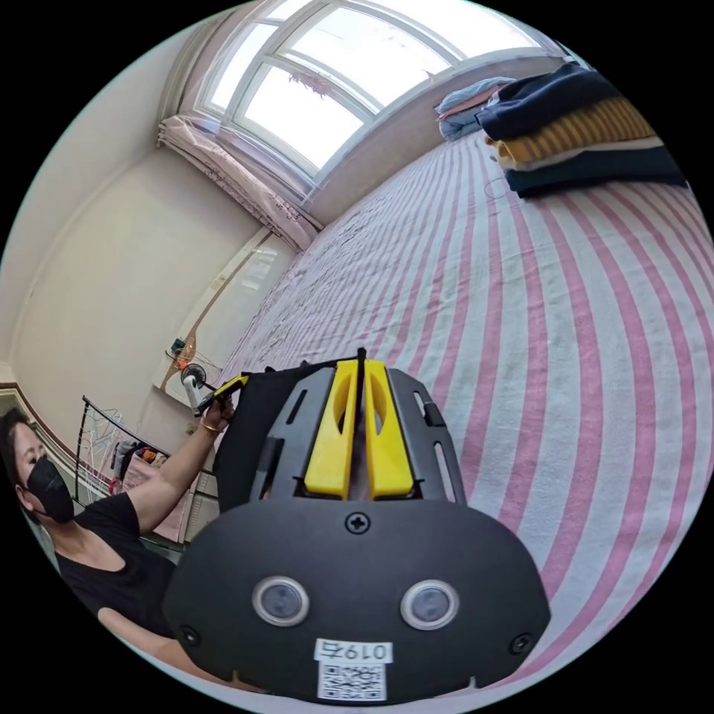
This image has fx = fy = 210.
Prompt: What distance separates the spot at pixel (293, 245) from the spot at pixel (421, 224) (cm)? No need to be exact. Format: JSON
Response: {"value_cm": 225}

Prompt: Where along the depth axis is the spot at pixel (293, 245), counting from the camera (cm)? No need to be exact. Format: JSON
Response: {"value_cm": 217}

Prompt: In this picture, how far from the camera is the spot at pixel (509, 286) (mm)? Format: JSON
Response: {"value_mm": 165}

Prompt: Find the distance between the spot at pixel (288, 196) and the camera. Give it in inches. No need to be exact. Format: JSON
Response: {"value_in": 71}

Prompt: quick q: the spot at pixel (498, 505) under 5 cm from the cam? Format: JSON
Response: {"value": false}

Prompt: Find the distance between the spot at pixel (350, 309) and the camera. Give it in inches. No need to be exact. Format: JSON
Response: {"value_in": 17}

